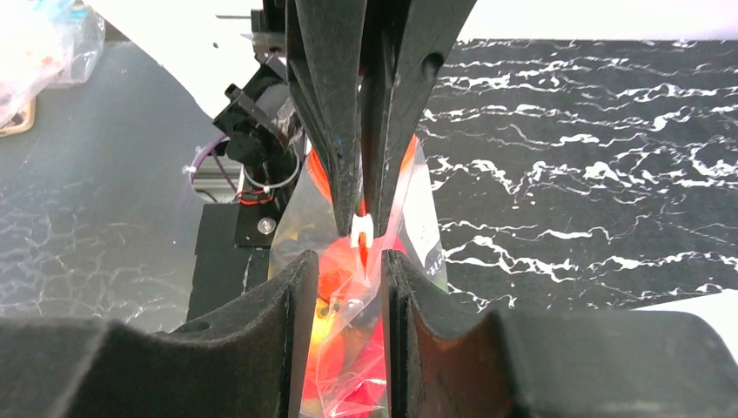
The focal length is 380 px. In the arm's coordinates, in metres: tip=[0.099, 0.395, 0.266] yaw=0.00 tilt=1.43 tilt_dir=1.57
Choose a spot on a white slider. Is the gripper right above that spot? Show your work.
White slider: at (362, 225)
Spot straight below the gripper: (349, 280)
Gap right in the image ≈ 0.006 m
Gap up in the image ≈ 0.018 m
Image right, in the arm's axes = (cos(yaw), sin(yaw)) = (cos(0.00), sin(0.00)) = (1.000, 0.000)
Image up, in the arm's axes = (-sin(yaw), cos(yaw)) = (0.000, 1.000)
Move = gap right × image right + gap up × image up = 0.006 × (1.000, 0.000) + 0.018 × (0.000, 1.000) = (0.006, 0.018) m
Target = tip + move = (0.099, 0.395) + (0.006, 0.018) = (0.105, 0.413) m
Length of the move = √(0.006² + 0.018²) = 0.019 m
Lined up (within 0.02 m)? 0.019 < 0.02, so yes
